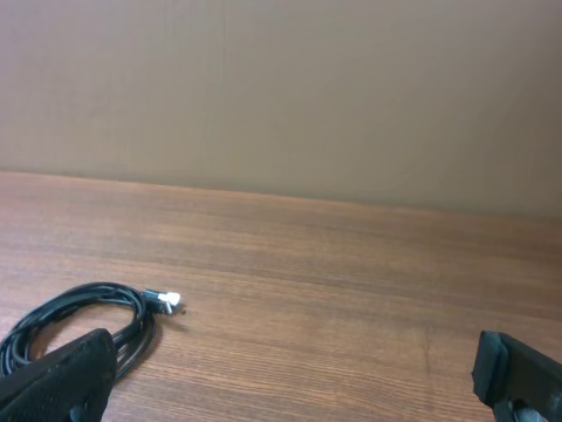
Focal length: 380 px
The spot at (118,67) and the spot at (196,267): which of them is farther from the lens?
the spot at (118,67)
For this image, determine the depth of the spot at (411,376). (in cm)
31.1 centimetres
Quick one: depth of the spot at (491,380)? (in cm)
8.9 centimetres
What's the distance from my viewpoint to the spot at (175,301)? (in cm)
38.1 centimetres
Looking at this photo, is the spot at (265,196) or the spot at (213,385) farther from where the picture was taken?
the spot at (265,196)
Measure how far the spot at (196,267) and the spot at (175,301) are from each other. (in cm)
7.6 centimetres
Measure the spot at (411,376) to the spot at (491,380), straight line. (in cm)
25.0 centimetres
